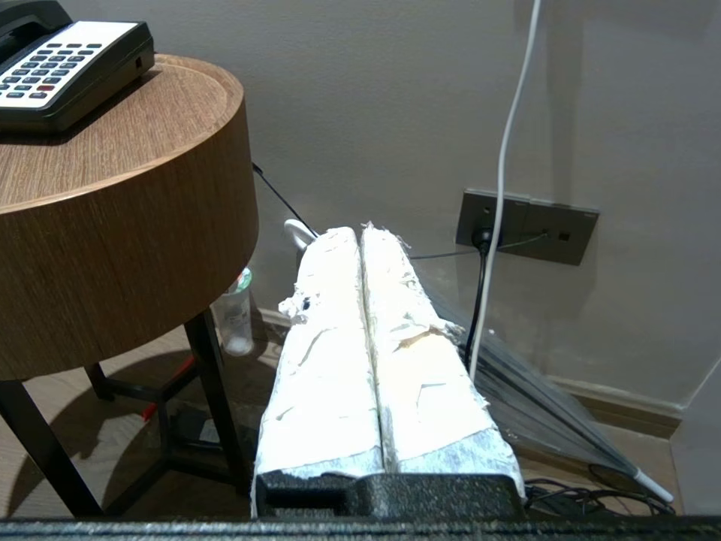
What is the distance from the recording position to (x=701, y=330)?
2.395ft

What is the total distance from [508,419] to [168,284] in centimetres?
59.8

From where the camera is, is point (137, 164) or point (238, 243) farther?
point (238, 243)

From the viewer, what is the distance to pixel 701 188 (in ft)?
1.998

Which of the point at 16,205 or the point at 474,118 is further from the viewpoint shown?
the point at 474,118

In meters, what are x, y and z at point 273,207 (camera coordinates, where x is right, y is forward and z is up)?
(-0.150, 0.807, 0.105)

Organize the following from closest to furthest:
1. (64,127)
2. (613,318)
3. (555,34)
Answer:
(64,127) → (555,34) → (613,318)

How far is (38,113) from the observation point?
1.193 ft

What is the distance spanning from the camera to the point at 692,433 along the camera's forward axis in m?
0.792

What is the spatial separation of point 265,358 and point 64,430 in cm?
39.0

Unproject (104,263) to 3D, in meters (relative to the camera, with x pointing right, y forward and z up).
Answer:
(-0.191, 0.342, 0.005)

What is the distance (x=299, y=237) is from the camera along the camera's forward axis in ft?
2.719

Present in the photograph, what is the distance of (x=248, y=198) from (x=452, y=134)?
324 mm

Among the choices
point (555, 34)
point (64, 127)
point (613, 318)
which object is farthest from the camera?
point (613, 318)

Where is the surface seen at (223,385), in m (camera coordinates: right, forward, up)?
(-0.167, 0.571, -0.140)

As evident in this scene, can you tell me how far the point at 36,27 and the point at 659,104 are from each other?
2.192 feet

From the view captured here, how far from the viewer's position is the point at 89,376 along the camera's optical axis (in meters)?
0.855

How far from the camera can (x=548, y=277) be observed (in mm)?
747

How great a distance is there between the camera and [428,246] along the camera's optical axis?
77.7 cm

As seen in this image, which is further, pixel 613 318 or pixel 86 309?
pixel 613 318

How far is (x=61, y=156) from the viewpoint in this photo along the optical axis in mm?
340

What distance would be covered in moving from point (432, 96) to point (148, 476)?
2.280ft

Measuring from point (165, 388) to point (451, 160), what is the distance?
0.631 m
